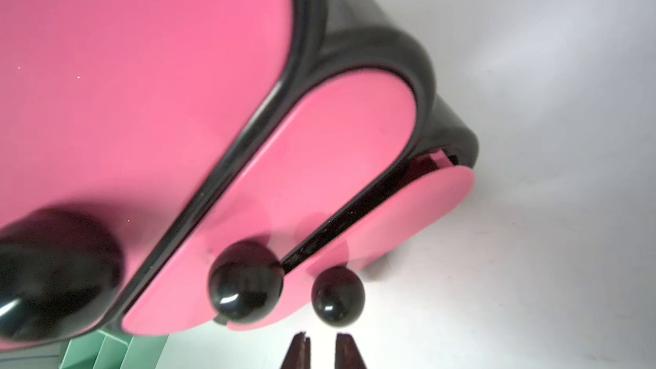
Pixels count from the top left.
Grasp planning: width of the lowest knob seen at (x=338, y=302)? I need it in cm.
Looks like 3 centimetres.
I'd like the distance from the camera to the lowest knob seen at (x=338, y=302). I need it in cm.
13 centimetres.
